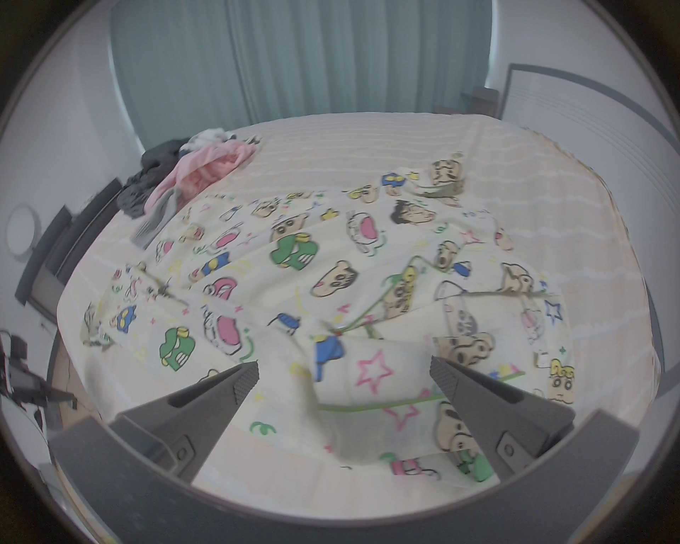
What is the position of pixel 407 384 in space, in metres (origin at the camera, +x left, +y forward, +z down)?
(-0.045, 0.106, 0.074)

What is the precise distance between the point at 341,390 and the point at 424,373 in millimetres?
60

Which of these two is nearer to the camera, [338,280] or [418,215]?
[338,280]

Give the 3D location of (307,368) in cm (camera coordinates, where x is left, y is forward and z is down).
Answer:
(2.4, 12.6, 7.2)

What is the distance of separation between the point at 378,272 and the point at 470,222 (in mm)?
140

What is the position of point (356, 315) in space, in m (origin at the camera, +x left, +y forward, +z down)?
(-0.014, 0.152, 0.036)

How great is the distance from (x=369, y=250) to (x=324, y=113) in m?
1.45

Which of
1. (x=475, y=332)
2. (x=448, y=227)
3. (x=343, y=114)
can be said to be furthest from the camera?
(x=343, y=114)

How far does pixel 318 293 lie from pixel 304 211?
0.13m

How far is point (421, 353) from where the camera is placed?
0.12m

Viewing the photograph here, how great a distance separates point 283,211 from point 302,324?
173 millimetres

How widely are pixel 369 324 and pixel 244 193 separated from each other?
345 mm

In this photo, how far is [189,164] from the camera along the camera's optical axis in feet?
1.03

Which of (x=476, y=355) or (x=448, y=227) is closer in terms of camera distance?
(x=476, y=355)

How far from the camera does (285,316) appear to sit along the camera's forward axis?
0.502 ft

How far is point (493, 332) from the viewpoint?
0.391 ft

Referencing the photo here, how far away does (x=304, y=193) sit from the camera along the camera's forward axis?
267 mm

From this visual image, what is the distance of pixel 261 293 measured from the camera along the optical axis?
0.572 ft

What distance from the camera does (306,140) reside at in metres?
0.52

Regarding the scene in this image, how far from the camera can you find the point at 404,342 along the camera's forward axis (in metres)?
0.12

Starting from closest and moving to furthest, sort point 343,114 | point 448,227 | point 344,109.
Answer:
point 448,227, point 343,114, point 344,109

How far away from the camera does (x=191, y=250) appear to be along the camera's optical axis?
235 mm

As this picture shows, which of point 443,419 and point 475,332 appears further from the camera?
point 475,332
